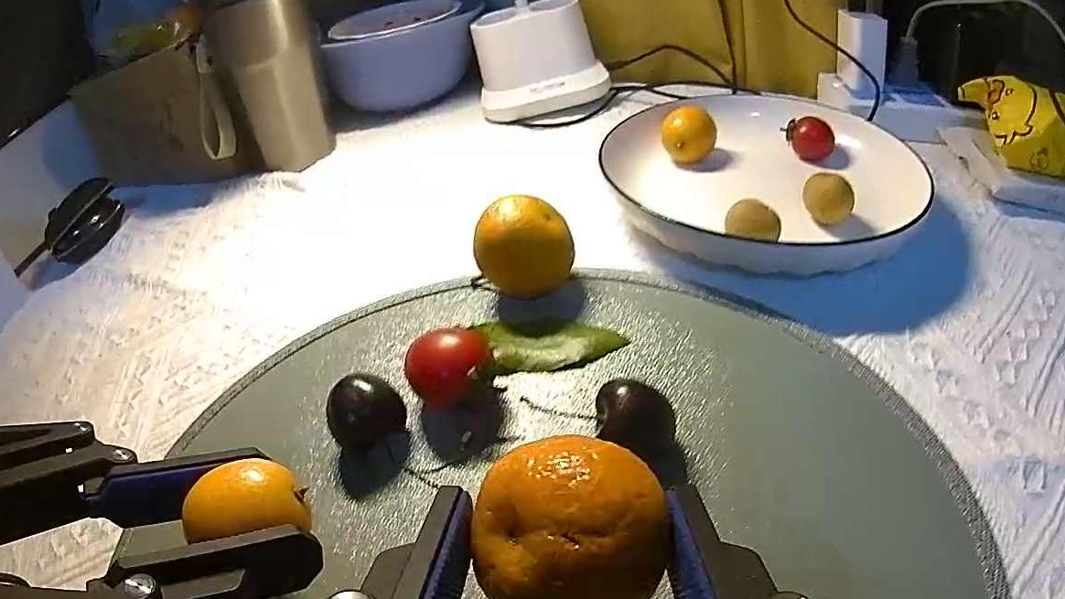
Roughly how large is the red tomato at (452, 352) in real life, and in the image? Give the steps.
Real size ≈ 3.0 cm
Edge pixels: (418, 396), (471, 328)
Apparent size = √((471 − 418)² + (396 − 328)²) = 86 px
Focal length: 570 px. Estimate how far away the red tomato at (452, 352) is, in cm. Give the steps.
Depth = focal length × real size / apparent size = 570 × 3.0 / 86 = 19.9 cm
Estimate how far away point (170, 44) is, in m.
0.323
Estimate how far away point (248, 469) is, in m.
0.129
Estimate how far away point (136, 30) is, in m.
0.320
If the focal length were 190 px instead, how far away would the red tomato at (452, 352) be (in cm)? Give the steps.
Depth = focal length × real size / apparent size = 190 × 3.0 / 86 = 6.6 cm
